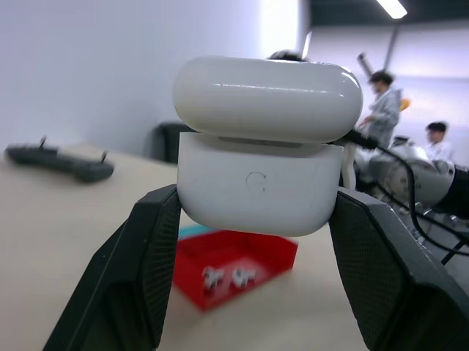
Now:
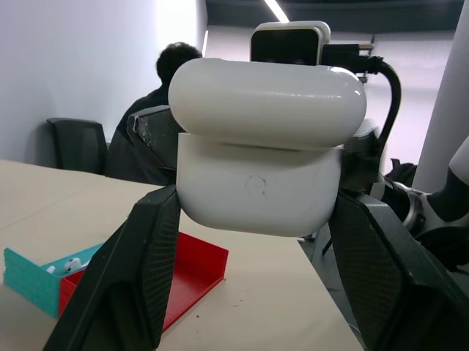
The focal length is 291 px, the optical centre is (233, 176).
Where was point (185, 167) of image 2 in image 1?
moved
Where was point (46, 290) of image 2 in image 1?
hidden
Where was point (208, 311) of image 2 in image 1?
[271, 292]
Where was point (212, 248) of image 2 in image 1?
[279, 240]
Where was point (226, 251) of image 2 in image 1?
[295, 244]
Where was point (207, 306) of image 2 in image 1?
[272, 288]
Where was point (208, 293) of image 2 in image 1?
[274, 278]
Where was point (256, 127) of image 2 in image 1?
moved
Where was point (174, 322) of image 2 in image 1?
[241, 294]
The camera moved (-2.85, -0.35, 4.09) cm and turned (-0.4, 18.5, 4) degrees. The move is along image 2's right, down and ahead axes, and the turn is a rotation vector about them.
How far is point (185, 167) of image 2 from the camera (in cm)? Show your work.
Same point in image 1: it moved, so can't triangulate
Depth by eye ~ 8.8 cm
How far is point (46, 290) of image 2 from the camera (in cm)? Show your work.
Same point in image 1: hidden, so can't triangulate
Depth by eye ~ 23.7 cm
